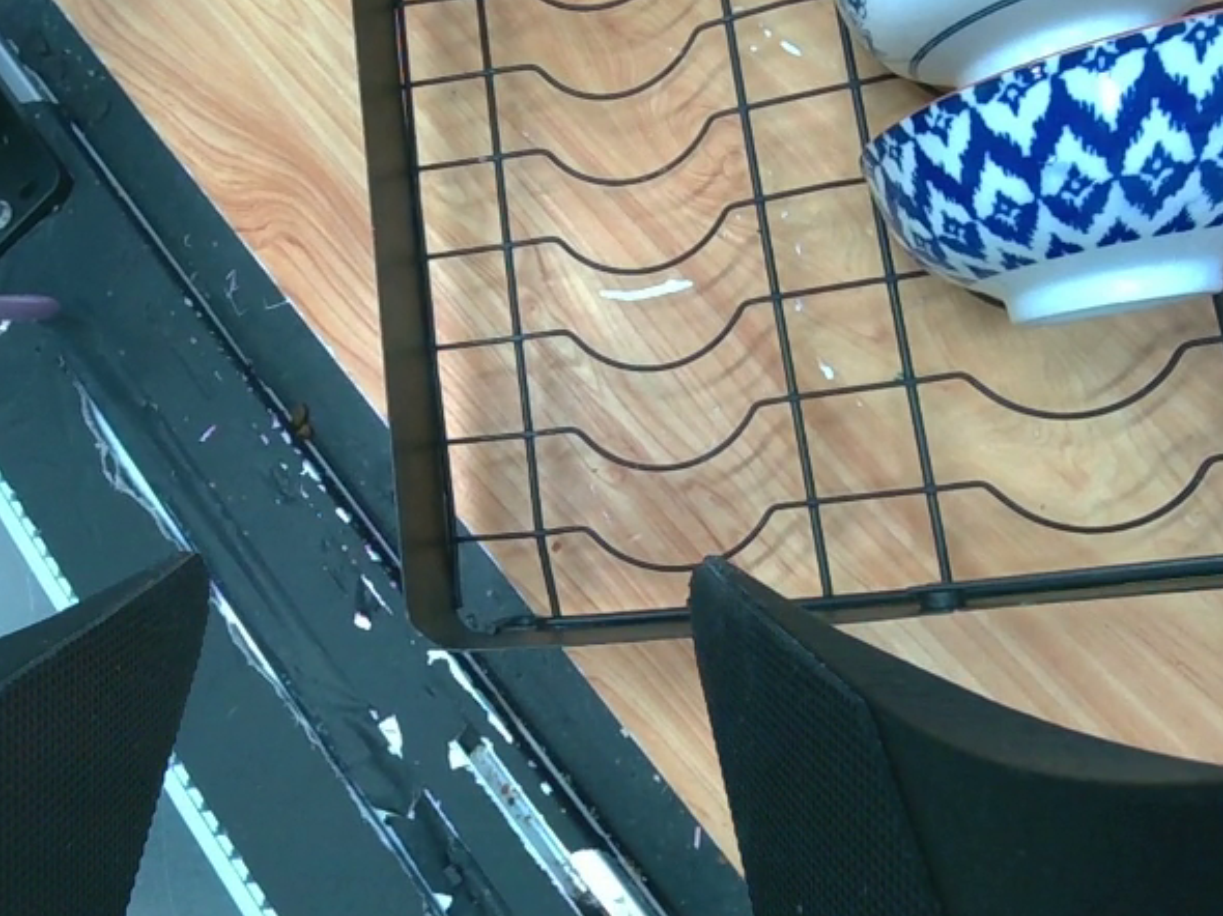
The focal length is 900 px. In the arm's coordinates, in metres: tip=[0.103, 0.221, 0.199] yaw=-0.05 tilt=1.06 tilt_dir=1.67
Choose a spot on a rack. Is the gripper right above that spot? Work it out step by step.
Rack: pixel (405, 276)
Where the gripper would land: (595, 593)
Offset right in the picture: about -0.060 m
Offset up in the picture: about 0.111 m
Picture right, in the arm's axes = (cos(yaw), sin(yaw)) = (cos(-0.05), sin(-0.05)) = (0.999, -0.050)
Picture up, in the arm's axes = (-sin(yaw), cos(yaw)) = (0.050, 0.999)
Move = offset right * picture right + offset up * picture up = -0.060 * (0.999, -0.050) + 0.111 * (0.050, 0.999) = (-0.054, 0.114) m
New position = tip + move = (0.103, 0.221) + (-0.054, 0.114) = (0.049, 0.335) m
Distance to move = sqrt((-0.054)^2 + 0.114^2) = 0.126 m
Lined up (within 0.02 m)? 0.126 >= 0.02, so no
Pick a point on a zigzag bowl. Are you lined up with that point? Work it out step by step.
Zigzag bowl: pixel (1093, 162)
Where the gripper would land: (595, 593)
Offset right in the picture: about 0.132 m
Offset up in the picture: about 0.096 m
Picture right, in the arm's axes = (cos(yaw), sin(yaw)) = (cos(-0.05), sin(-0.05)) = (0.999, -0.050)
Picture up, in the arm's axes = (-sin(yaw), cos(yaw)) = (0.050, 0.999)
Move = offset right * picture right + offset up * picture up = 0.132 * (0.999, -0.050) + 0.096 * (0.050, 0.999) = (0.137, 0.089) m
New position = tip + move = (0.103, 0.221) + (0.137, 0.089) = (0.240, 0.310) m
Distance to move = sqrt(0.137^2 + 0.089^2) = 0.163 m
Lined up (within 0.02 m)? 0.163 >= 0.02, so no
